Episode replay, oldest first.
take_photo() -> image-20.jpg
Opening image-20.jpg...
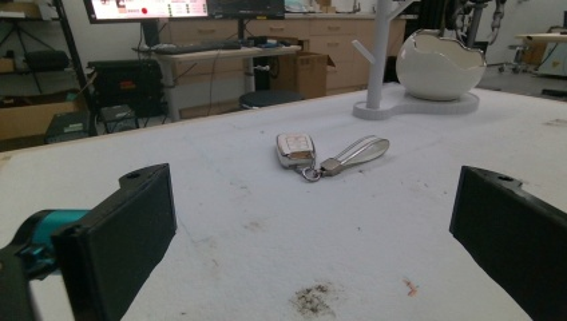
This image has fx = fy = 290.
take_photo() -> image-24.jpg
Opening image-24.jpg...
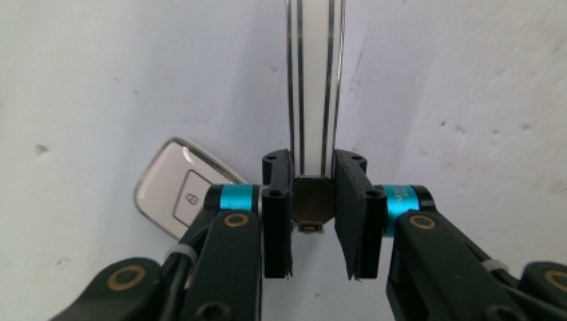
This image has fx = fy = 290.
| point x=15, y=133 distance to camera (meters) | 0.147 |
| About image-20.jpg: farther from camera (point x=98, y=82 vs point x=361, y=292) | point x=98, y=82 |
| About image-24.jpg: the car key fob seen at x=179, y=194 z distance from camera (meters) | 0.127 |
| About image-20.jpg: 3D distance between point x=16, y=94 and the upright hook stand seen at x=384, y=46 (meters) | 2.396 |
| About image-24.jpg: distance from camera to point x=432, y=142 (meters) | 0.136 |
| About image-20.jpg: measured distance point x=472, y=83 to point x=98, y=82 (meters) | 2.296 |
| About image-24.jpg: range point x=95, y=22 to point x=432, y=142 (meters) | 0.176 |
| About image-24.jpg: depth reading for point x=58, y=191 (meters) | 0.145 |
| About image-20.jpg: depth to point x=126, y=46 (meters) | 2.161 |
